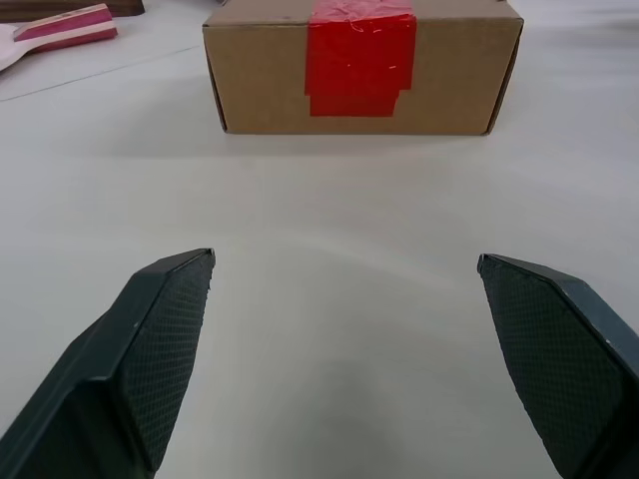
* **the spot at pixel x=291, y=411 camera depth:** 11.4 cm
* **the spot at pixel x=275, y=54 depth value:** 20.2 cm
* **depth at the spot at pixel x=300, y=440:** 10.8 cm
